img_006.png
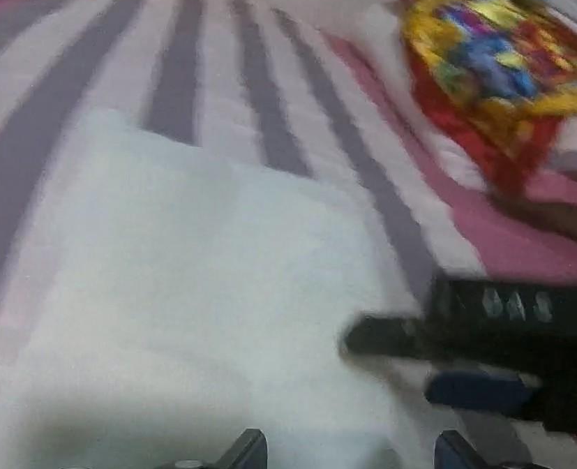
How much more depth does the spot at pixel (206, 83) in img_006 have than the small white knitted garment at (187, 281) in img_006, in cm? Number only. 26.5
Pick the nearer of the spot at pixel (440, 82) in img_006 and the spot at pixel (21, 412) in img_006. spot at pixel (21, 412) in img_006
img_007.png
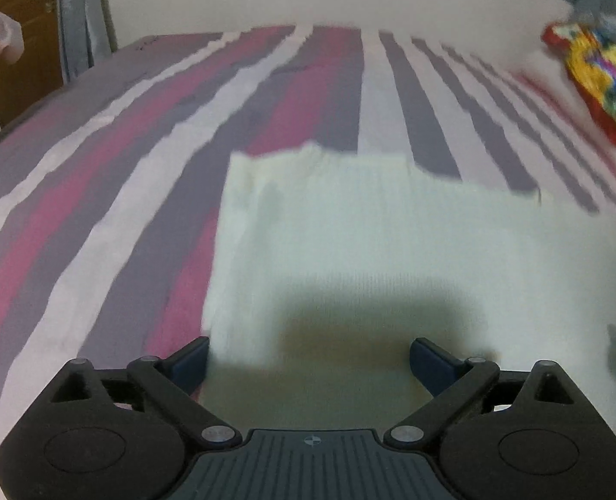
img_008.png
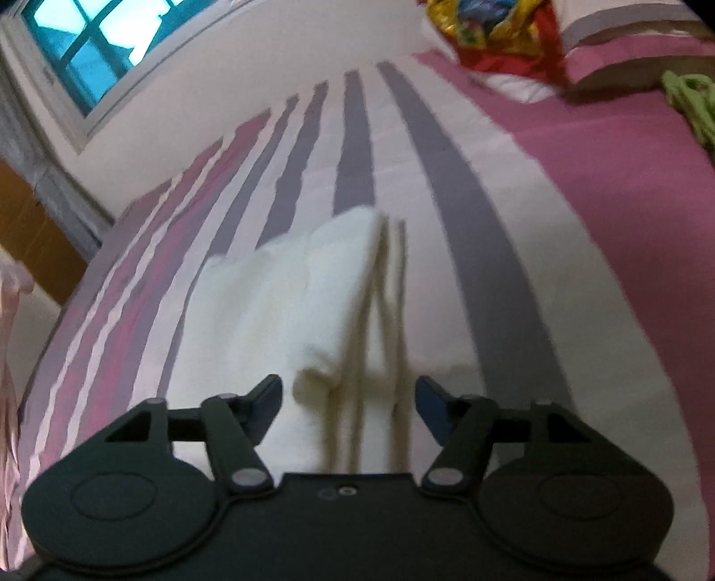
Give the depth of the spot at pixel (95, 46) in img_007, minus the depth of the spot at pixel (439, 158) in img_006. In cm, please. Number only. 13.3
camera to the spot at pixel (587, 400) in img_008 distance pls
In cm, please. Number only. 13.4
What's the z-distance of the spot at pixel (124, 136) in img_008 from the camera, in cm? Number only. 94.3
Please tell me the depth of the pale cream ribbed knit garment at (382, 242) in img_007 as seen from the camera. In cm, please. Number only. 20.4
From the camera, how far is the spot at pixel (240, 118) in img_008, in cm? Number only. 97.0
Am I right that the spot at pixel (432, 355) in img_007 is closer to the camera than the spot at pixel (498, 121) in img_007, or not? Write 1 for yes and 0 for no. 1
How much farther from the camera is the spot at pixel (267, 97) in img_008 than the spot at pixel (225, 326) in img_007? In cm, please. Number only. 76.6
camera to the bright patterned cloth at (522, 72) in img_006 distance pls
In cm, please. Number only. 59.7
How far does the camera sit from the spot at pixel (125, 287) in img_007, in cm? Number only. 17.7
